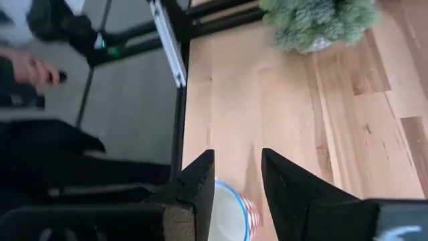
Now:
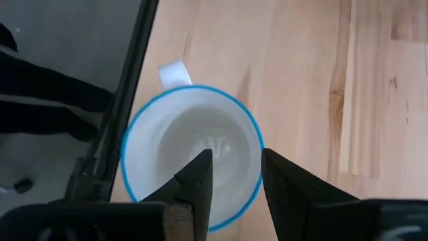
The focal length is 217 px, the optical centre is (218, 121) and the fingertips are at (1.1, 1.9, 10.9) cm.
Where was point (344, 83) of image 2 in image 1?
[325, 138]
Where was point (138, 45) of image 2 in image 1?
[178, 136]
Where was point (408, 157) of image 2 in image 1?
[399, 190]
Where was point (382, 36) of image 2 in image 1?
[347, 94]
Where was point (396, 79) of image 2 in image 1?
[368, 126]
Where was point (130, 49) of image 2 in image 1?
[174, 141]
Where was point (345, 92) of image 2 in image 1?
[328, 145]
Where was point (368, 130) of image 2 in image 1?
[356, 172]
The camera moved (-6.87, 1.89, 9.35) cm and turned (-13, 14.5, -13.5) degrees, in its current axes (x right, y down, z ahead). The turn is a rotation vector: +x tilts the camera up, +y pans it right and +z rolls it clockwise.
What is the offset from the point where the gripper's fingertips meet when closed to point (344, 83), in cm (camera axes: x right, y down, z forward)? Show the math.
Same point in image 1: (325, 138)
Lens distortion: small
Without the rotation = (325, 138) rotated by (13, -14.5, 13.5) degrees = (263, 106)
Disparity in x = 263 − 344 = -81 px
Pixels from centre = 263 − 218 = 45 px
Depth = (focal length × move right − pixels from centre × move ahead) ÷ disparity = (217 × (-6.87) − 45 × 9.35) ÷ (-81) = (-1490.79 − 420.75) ÷ (-81) = -1911.54 ÷ (-81) = 23.6 cm
Right of the camera = (x − centre x) × depth ÷ focal length = (344 − 218) × 23.6 ÷ 217 = 13.7 cm
Down from the camera = (y − centre y) × depth ÷ focal length = (83 − 121) × 23.6 ÷ 217 = -4.1 cm
From the fingertips = (right, down, depth) − fingertips = (13.7, -4.1, 23.6) − (1.1, 1.9, 10.9) = (12.6, -6.0, 12.7) cm
Between the fingers? no
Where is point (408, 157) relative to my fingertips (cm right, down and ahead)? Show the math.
Same point in image 1: (399, 190)
Lens distortion: small
Without the rotation = (399, 190) rotated by (13, -14.5, 13.5) degrees = (303, 160)
Disparity in x = 303 − 408 = -105 px
Pixels from centre = 303 − 218 = 85 px
Depth = (focal length × move right − pixels from centre × move ahead) ÷ disparity = (217 × (-6.87) − 85 × 9.35) ÷ (-105) = (-1490.79 − 794.75) ÷ (-105) = -2285.54 ÷ (-105) = 21.8 cm
Right of the camera ≈ 19.4 cm
Down from the camera ≈ 3.7 cm
From the fingertips = (right, down, depth) − fingertips = (19.4, 3.7, 21.8) − (1.1, 1.9, 10.9) = (18.3, 1.8, 10.9) cm
Between the fingers? no
